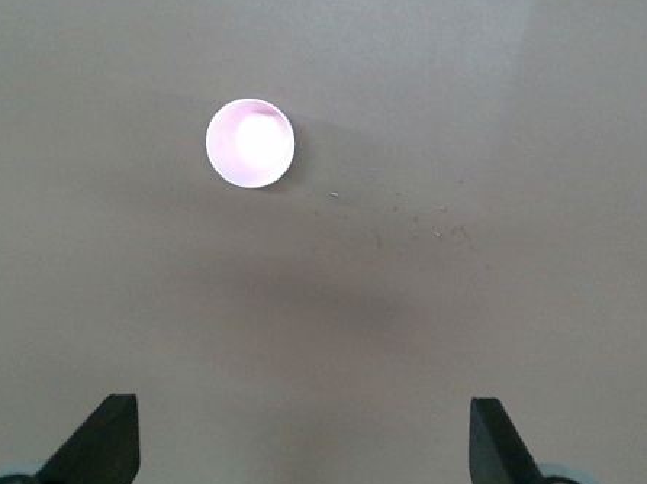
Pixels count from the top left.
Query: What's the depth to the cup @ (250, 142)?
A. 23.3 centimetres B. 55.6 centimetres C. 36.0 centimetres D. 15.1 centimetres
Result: B
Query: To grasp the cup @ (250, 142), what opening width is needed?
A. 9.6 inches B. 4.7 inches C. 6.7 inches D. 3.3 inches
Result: D
